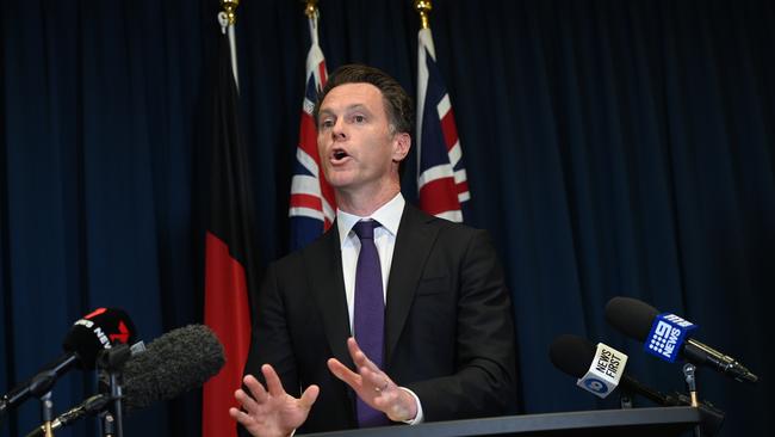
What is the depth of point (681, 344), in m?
2.316
